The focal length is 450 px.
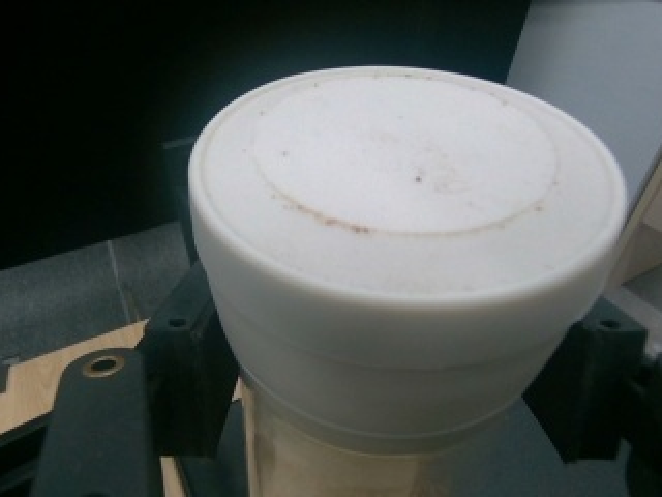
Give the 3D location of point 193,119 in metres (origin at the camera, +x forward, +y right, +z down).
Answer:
(1.246, -0.382, -0.359)

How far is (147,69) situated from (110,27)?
0.392 ft

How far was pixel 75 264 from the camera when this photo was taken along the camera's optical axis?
1.709 m

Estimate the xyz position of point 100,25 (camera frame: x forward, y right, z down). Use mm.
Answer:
(1018, -526, -508)

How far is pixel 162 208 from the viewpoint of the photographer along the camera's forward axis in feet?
4.556

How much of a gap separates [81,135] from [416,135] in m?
1.279

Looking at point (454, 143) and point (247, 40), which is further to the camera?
point (247, 40)

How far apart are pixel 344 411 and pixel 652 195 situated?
1583 millimetres

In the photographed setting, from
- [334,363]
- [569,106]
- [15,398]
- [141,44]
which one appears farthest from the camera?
[569,106]

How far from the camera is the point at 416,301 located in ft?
0.158

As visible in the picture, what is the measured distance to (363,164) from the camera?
0.208 feet

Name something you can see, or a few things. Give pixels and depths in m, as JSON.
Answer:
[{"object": "white lid", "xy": [406, 195], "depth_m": 0.059}]

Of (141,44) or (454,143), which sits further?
(141,44)

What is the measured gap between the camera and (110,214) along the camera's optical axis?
1.313m

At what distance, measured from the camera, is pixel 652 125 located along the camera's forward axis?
49.07 inches

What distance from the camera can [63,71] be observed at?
40.70 inches

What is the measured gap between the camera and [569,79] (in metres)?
1.381

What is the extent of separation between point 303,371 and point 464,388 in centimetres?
2.1
